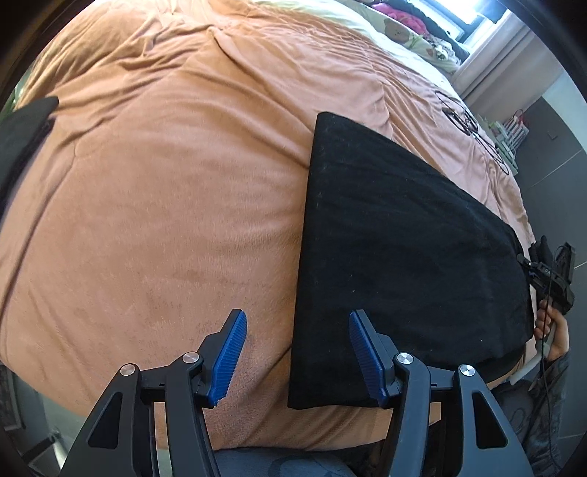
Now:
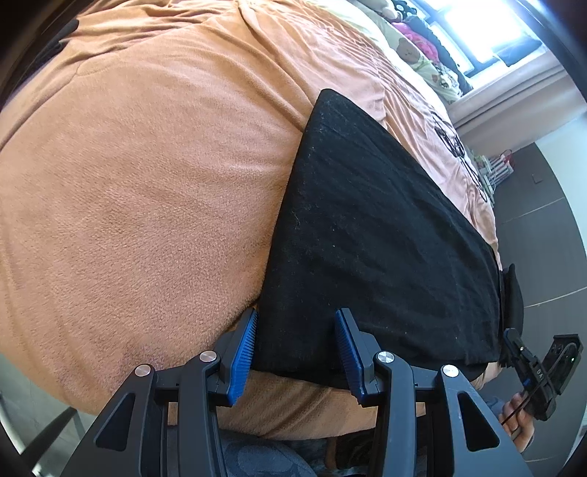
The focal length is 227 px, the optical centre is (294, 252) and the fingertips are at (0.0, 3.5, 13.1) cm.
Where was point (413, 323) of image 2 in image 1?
[438, 340]
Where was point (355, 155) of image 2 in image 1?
[366, 181]
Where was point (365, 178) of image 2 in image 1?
[381, 204]
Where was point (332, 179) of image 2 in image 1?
[347, 221]
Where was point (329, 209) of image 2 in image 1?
[346, 255]
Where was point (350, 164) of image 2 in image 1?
[362, 195]
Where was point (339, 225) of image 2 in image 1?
[357, 268]
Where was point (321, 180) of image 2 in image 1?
[334, 228]
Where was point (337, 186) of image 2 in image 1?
[353, 226]
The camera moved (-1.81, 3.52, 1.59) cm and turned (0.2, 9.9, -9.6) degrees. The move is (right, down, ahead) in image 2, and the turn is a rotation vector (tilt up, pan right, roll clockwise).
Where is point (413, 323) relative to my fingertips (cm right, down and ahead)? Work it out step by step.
Match in image 1: (438, 340)
Lens distortion: too large to triangulate
Depth by eye: about 15.4 cm
Right of the camera: about 9.3 cm
Down from the camera: about 5.5 cm
From the fingertips = (right, down, depth) - fingertips = (9.3, 5.5, 15.4) - (0.0, 3.5, 13.1) = (9.3, 2.0, 2.3) cm
Would the fingertips close on that exact spot? no
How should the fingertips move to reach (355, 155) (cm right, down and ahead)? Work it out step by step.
Match in image 1: (366, 181)
Lens distortion: too large to triangulate
Depth by eye: about 18.3 cm
Right of the camera: about 5.5 cm
Down from the camera: about -8.7 cm
From the fingertips = (right, down, depth) - fingertips = (5.5, -8.7, 18.3) - (0.0, 3.5, 13.1) = (5.5, -12.2, 5.2) cm
Would the fingertips close on that exact spot? no
